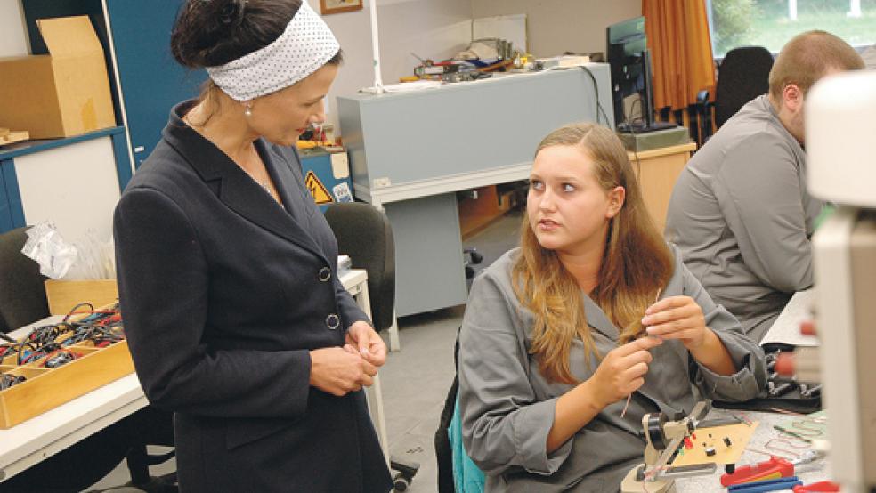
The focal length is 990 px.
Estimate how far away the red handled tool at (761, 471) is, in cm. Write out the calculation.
Edge pixels: (720, 477), (794, 465)
True span across the line of sight ≈ 11.5 cm
Apparent span = √((794 − 720)² + (477 − 465)²) = 75 px
Depth = focal length × true span / apparent span = 990 × 11.5 / 75 = 151.8 cm
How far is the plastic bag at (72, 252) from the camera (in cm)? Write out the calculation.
Edge pixels: (21, 249), (115, 265)
True span across the line of sight ≈ 26.2 cm
Apparent span = √((115 − 21)² + (265 − 249)²) = 95 px
Depth = focal length × true span / apparent span = 990 × 26.2 / 95 = 273.0 cm
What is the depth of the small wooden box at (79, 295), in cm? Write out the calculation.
Edge pixels: (46, 297), (117, 296)
True span across the line of sight ≈ 19.9 cm
Apparent span = √((117 − 46)² + (297 − 296)²) = 71 px
Depth = focal length × true span / apparent span = 990 × 19.9 / 71 = 277.5 cm
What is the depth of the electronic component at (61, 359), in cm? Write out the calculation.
Edge pixels: (43, 365), (73, 353)
True span across the line of sight ≈ 7.2 cm
Apparent span = √((73 − 43)² + (365 − 353)²) = 32 px
Depth = focal length × true span / apparent span = 990 × 7.2 / 32 = 222.8 cm
